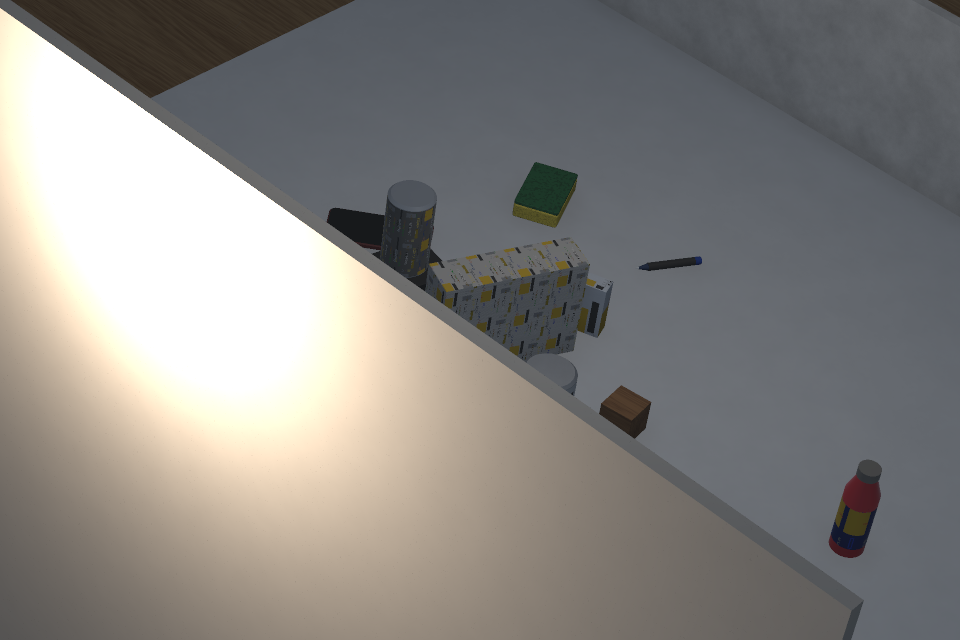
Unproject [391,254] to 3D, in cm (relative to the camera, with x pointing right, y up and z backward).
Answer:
(-11.9, 8.8, -323.7)

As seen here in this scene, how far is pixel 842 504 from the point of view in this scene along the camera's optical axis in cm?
305.7

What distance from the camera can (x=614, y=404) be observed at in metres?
3.19

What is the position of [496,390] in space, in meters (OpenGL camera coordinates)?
(0.017, -0.073, -2.490)

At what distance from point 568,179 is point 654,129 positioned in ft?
0.78

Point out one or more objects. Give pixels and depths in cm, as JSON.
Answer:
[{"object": "bottle", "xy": [856, 511], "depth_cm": 304.2}, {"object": "box", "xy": [517, 294], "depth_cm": 321.5}]

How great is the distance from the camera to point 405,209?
3181 millimetres

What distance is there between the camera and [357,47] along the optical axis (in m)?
3.83

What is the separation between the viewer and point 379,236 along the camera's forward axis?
346.4 cm

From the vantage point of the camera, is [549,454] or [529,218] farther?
[529,218]

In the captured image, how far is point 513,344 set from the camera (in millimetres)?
3276

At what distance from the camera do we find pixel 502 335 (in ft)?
10.68

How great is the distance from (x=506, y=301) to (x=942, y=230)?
0.80 meters

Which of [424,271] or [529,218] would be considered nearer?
[424,271]

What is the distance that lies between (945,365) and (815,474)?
0.32 m

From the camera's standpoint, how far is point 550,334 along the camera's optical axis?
129.68 inches

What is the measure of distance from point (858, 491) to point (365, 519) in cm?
66.1

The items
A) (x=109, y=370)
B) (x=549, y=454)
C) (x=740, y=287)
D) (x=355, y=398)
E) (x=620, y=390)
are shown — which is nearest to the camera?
(x=549, y=454)
